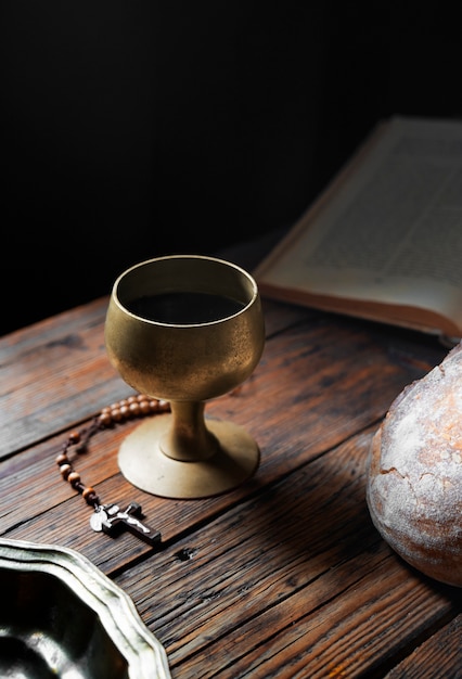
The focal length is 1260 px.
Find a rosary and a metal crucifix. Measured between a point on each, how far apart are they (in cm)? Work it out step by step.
Rosary: pixel (79, 445), depth ≈ 74.5 cm
Metal crucifix: pixel (123, 522), depth ≈ 67.8 cm
Offset in the image plane ≈ 4.8 cm
Depth offset = 74.5 - 67.8 = 6.7 cm
Straight-line distance = √(offset in the image plane² + depth offset²) = √(4.8² + 6.7²) = 8.2 cm
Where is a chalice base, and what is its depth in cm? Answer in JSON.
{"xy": [188, 473], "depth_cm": 71.3}
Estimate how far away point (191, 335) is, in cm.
65.0
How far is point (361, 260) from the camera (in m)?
0.91
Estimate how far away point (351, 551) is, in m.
0.67
